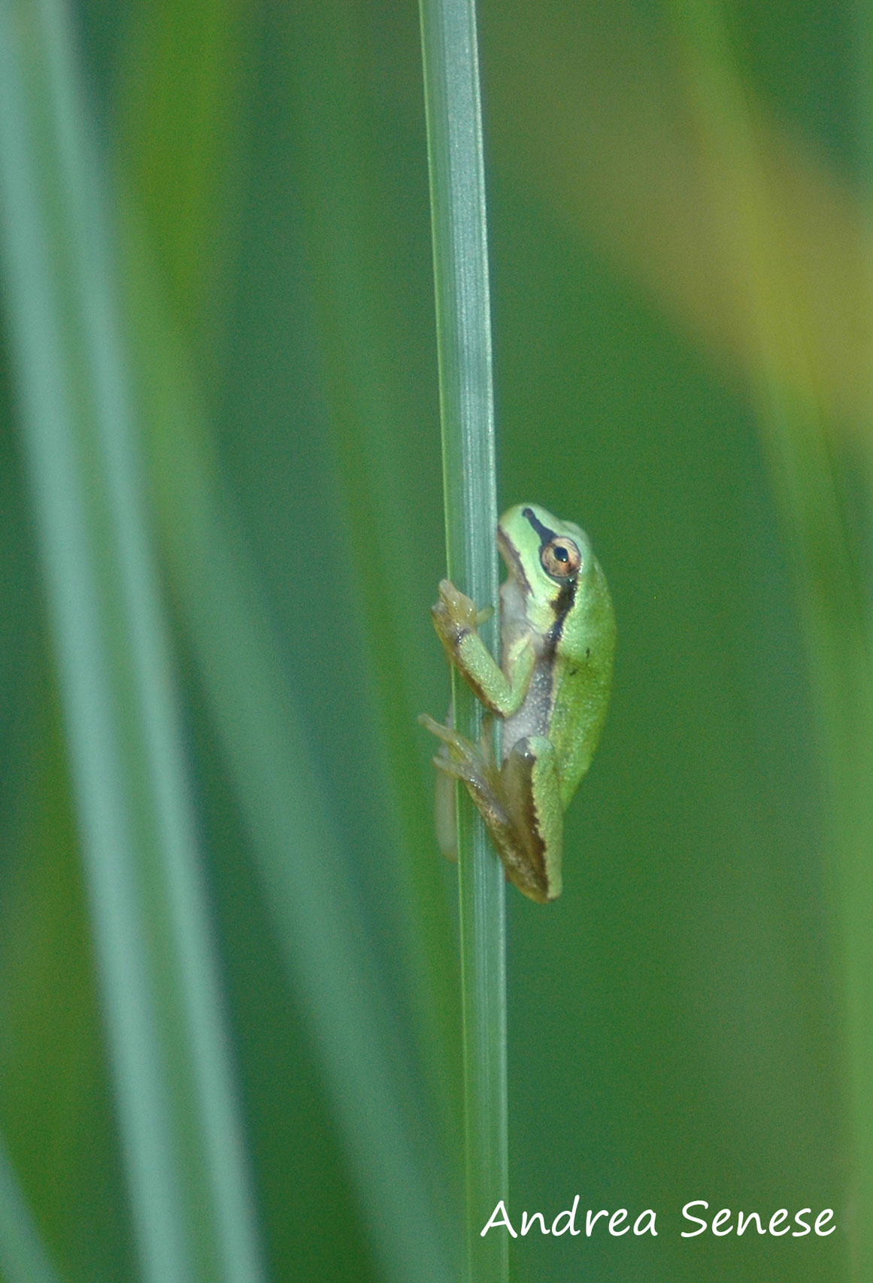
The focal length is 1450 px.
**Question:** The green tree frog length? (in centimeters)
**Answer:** About 3 cm

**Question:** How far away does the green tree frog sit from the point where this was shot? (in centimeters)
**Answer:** About 11 cm

